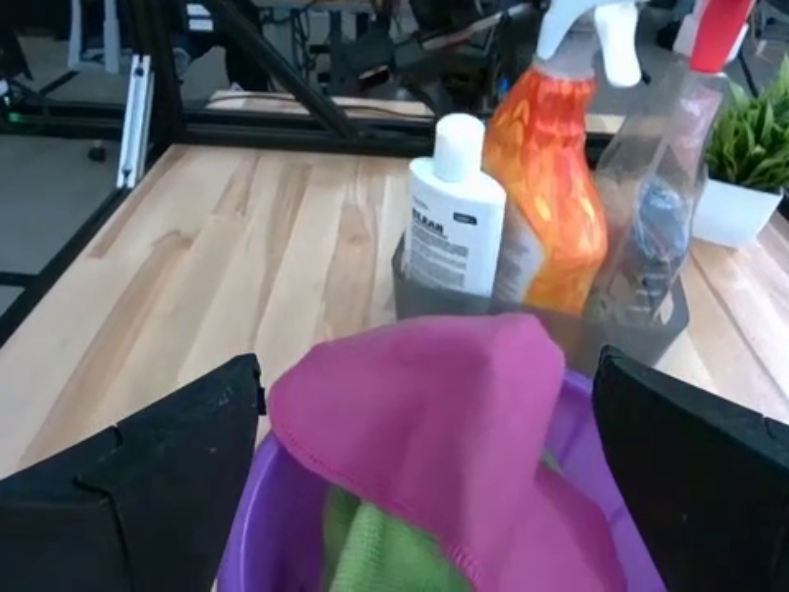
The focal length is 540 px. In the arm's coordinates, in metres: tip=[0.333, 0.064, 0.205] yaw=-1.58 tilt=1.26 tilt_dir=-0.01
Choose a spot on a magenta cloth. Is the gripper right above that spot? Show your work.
Magenta cloth: pixel (438, 430)
Spot straight below the gripper: (424, 544)
Error right in the image ≈ 0.007 m
Error up in the image ≈ 0.036 m
Image right, in the arm's axes = (cos(yaw), sin(yaw)) = (cos(-1.58), sin(-1.58)) = (-0.009, -1.000)
Image up, in the arm's axes = (-sin(yaw), cos(yaw)) = (1.000, -0.009)
Move = error right * image right + error up * image up = 0.007 * (-0.009, -1.000) + 0.036 * (1.000, -0.009) = (0.036, -0.007) m
Goal = tip + move = (0.333, 0.064) + (0.036, -0.007) = (0.369, 0.057) m
Length of the move = sqrt(0.036^2 + (-0.007)^2) = 0.037 m
Lined up (within 0.02 m)? 0.037 >= 0.02, so no
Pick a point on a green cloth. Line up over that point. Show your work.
Green cloth: pixel (380, 551)
Spot straight below the gripper: (424, 544)
Error right in the image ≈ -0.013 m
Error up in the image ≈ 0.010 m
Image right, in the arm's axes = (cos(yaw), sin(yaw)) = (cos(-1.58), sin(-1.58)) = (-0.009, -1.000)
Image up, in the arm's axes = (-sin(yaw), cos(yaw)) = (1.000, -0.009)
Move = error right * image right + error up * image up = -0.013 * (-0.009, -1.000) + 0.010 * (1.000, -0.009) = (0.010, 0.013) m
Goal = tip + move = (0.333, 0.064) + (0.010, 0.013) = (0.343, 0.077) m
Length of the move = sqrt(0.010^2 + 0.013^2) = 0.016 m
Already lined up (within 0.02 m)? 0.016 < 0.02, so yes
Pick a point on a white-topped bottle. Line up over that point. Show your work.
White-topped bottle: pixel (454, 222)
Spot straight below the gripper: (424, 544)
Error right in the image ≈ 0.032 m
Error up in the image ≈ 0.211 m
Image right, in the arm's axes = (cos(yaw), sin(yaw)) = (cos(-1.58), sin(-1.58)) = (-0.009, -1.000)
Image up, in the arm's axes = (-sin(yaw), cos(yaw)) = (1.000, -0.009)
Move = error right * image right + error up * image up = 0.032 * (-0.009, -1.000) + 0.211 * (1.000, -0.009) = (0.211, -0.034) m
Goal = tip + move = (0.333, 0.064) + (0.211, -0.034) = (0.544, 0.030) m
Length of the move = sqrt(0.211^2 + (-0.034)^2) = 0.214 m
Already lined up (within 0.02 m)? 0.214 >= 0.02, so no
